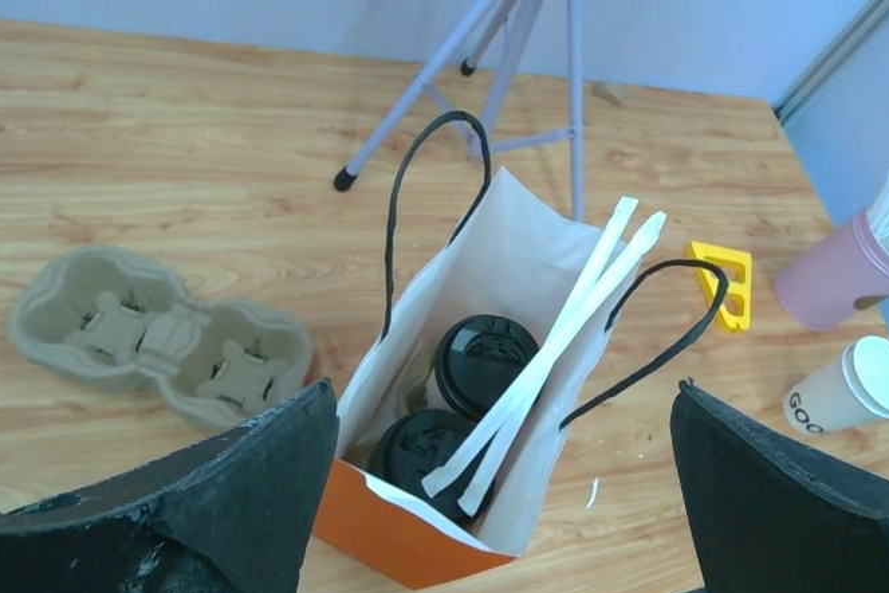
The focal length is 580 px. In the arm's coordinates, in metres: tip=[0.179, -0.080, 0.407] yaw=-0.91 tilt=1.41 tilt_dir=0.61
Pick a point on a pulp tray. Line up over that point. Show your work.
Pulp tray: at (160, 337)
Going straight down, the gripper lands at: (404, 519)
Gap right in the picture ≈ -0.181 m
Gap up in the picture ≈ 0.151 m
Picture right, in the arm's axes = (cos(yaw), sin(yaw)) = (cos(-0.91), sin(-0.91)) = (0.614, -0.790)
Picture up, in the arm's axes = (-sin(yaw), cos(yaw)) = (0.790, 0.614)
Move = gap right × picture right + gap up × picture up = -0.181 × (0.614, -0.790) + 0.151 × (0.790, 0.614) = (0.008, 0.236) m
Target = tip + move = (0.179, -0.080) + (0.008, 0.236) = (0.187, 0.156) m
Distance to move = √(0.008² + 0.236²) = 0.236 m
Already lined up (within 0.02 m)? 0.236 ≥ 0.02, so no
